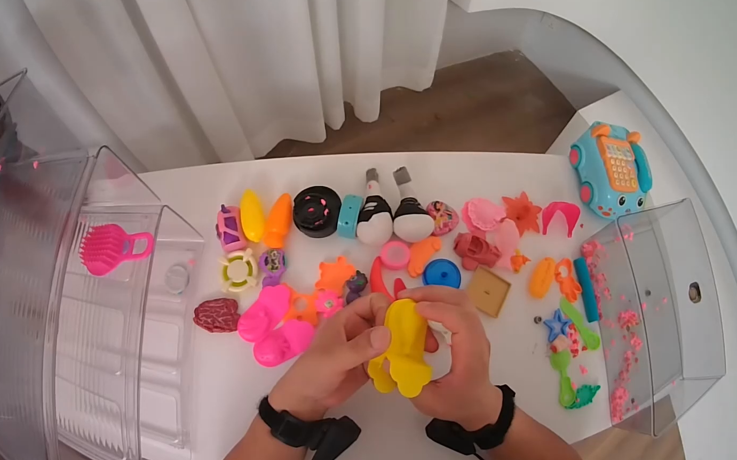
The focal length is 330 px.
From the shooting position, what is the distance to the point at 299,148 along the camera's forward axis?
117.6 centimetres

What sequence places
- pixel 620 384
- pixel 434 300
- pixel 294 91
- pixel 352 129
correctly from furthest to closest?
pixel 352 129, pixel 294 91, pixel 620 384, pixel 434 300

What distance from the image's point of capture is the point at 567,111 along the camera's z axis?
4.542 ft

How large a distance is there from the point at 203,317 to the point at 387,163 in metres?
0.35

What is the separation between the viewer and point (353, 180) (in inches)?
18.25

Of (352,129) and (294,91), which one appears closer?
(294,91)

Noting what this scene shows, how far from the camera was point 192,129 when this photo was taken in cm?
69.8

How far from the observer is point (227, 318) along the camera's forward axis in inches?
15.40

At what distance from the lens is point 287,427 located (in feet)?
0.93

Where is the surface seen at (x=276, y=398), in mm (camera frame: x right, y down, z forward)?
(-94, 174, 297)

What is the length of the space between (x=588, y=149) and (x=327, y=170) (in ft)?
1.43

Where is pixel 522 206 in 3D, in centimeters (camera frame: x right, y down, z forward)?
(23.4, -3.5, 45.8)

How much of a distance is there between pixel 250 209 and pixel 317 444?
1.027 ft

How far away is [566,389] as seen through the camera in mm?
363

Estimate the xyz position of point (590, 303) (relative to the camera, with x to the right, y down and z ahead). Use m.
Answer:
(0.337, 0.113, 0.405)

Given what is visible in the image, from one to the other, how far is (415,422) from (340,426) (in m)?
0.09

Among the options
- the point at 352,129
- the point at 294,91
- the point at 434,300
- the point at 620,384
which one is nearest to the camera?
the point at 434,300

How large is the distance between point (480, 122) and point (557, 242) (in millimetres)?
1049

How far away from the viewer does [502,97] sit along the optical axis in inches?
54.16

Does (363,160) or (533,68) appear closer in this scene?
(363,160)

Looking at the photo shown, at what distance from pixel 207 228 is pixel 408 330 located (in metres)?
0.32

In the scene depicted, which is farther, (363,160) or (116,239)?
(363,160)

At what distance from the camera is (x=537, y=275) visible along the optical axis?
1.355 ft
